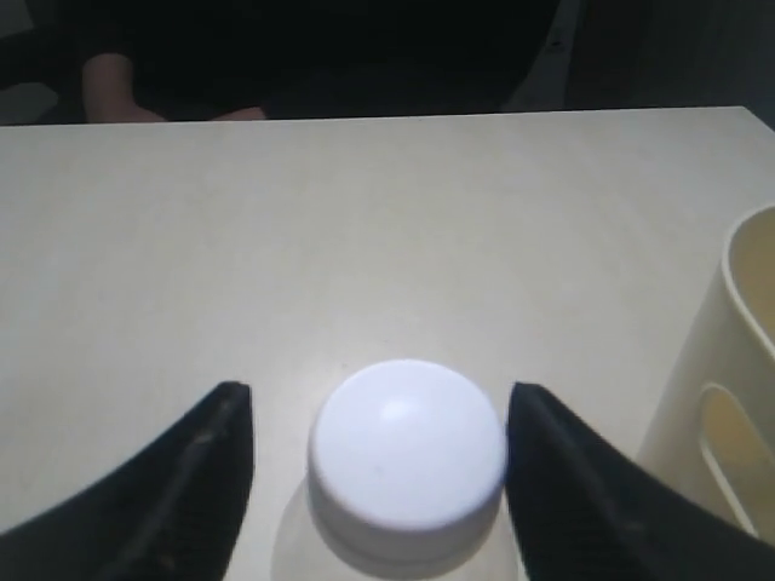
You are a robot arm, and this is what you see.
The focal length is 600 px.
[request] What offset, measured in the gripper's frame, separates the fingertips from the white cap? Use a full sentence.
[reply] My fingers reach the white cap once I move 0.2 inches to the right, 0.1 inches down and 0.3 inches back.
